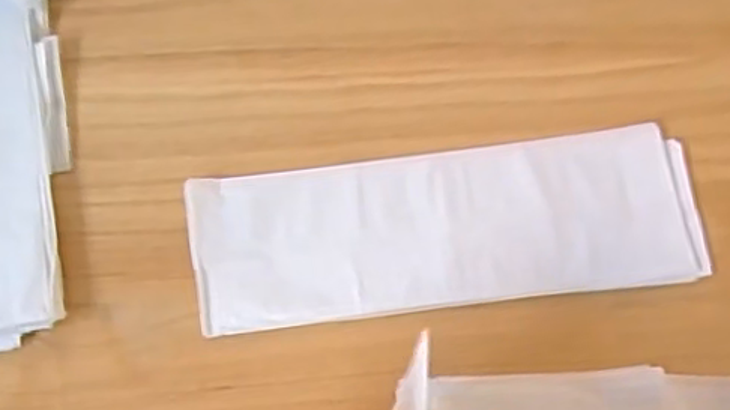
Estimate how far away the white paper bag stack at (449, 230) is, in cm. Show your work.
Opposite edges: (191, 263), (693, 199)
Physical size ≈ 25.8 cm
Size in the image = √((693 − 191)² + (263 − 199)²) = 506 px
Focal length ≈ 840 px
Distance from the camera = focal length × physical size / size in the image = 840 × 25.8 / 506 = 42.8 cm
